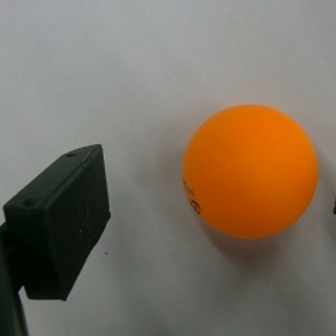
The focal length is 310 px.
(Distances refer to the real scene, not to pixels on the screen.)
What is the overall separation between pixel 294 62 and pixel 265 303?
9.1 centimetres

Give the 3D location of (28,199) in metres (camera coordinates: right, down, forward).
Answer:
(-0.030, 0.007, 0.069)

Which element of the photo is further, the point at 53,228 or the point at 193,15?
the point at 193,15

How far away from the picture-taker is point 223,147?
0.080 m

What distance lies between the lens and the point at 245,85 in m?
0.113

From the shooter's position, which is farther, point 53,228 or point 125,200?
point 125,200

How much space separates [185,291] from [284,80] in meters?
0.088

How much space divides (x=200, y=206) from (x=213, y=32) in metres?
0.069

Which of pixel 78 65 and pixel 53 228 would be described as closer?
pixel 53 228

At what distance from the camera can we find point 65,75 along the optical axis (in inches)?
4.90

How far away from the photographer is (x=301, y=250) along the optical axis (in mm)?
108

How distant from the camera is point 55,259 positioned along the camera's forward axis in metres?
0.069

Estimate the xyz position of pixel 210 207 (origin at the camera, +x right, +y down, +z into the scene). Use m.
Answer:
(0.012, 0.011, 0.085)

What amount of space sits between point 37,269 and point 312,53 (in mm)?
113

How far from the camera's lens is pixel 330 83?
10.8cm

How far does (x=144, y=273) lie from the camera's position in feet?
0.386

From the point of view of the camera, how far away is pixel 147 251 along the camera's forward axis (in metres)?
0.118

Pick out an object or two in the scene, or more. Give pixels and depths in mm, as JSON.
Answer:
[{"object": "orange ball", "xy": [248, 171], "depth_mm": 78}]
